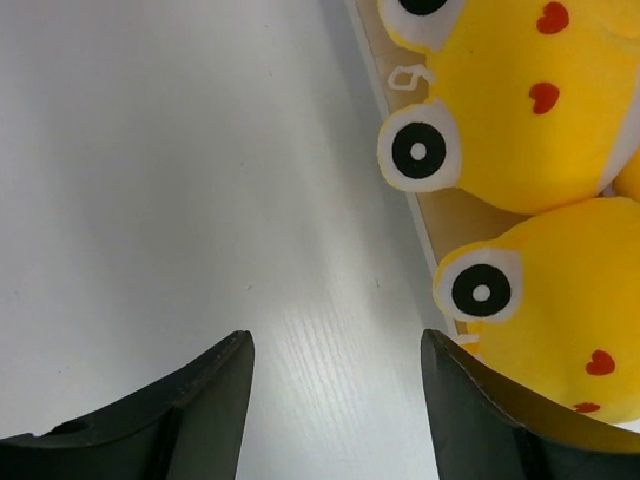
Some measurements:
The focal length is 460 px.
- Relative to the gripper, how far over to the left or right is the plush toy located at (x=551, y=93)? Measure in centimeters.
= right by 8.2
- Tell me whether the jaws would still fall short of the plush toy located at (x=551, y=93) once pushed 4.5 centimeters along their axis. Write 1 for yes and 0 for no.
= 1
